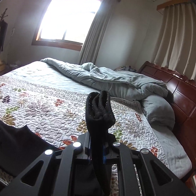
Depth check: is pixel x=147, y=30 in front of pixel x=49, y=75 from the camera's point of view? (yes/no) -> No.
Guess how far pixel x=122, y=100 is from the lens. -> About 0.851 meters.
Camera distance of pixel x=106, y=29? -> Approximately 1.687 meters.
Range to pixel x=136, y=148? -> Roughly 0.401 meters from the viewpoint.
